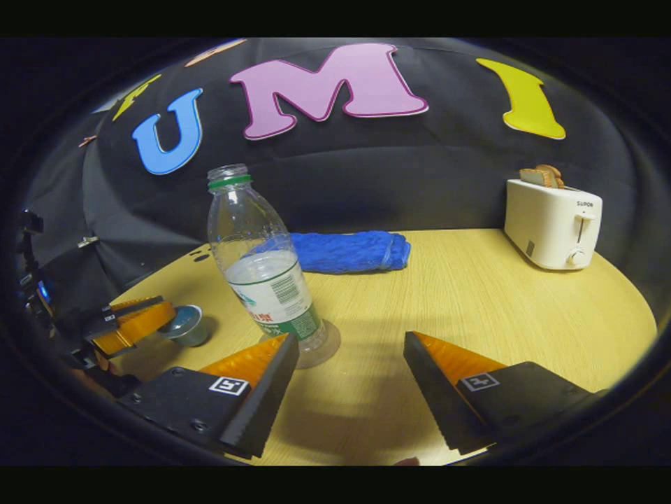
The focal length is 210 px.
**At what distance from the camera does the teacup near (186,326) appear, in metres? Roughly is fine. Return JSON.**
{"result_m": 0.20}

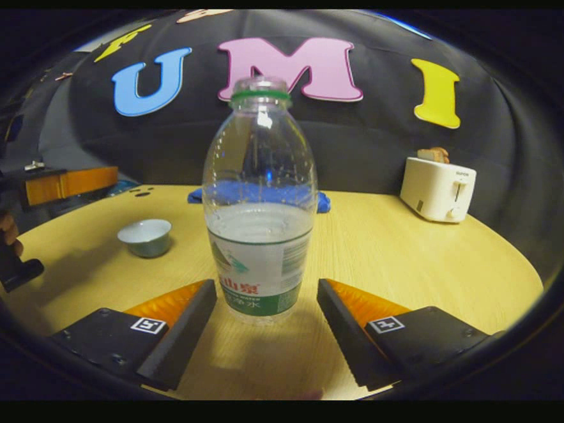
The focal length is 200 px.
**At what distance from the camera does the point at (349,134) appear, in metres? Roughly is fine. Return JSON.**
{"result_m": 0.47}

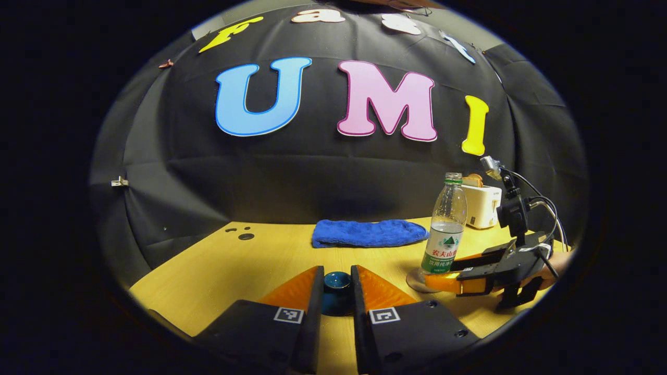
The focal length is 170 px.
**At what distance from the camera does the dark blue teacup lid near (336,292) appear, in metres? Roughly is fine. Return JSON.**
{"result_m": 0.11}

